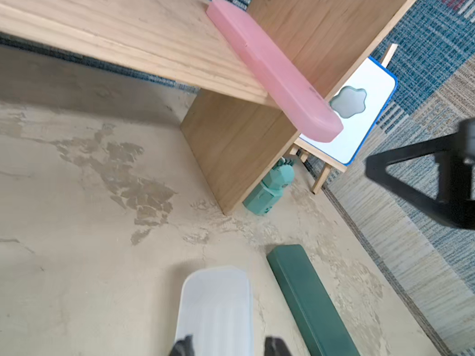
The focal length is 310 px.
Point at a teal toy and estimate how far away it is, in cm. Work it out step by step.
Location: (278, 179)
Endpoints: (251, 211), (291, 165)
Apparent span = sqrt((291 - 251)**2 + (211 - 165)**2) = 61 px
True span ~ 10.3 cm
Depth = focal length * true span / apparent span = 310 * 10.3 / 61 = 52.3 cm
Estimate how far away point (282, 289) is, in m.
0.46
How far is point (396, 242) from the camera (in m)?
0.72
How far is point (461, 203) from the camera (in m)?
0.21
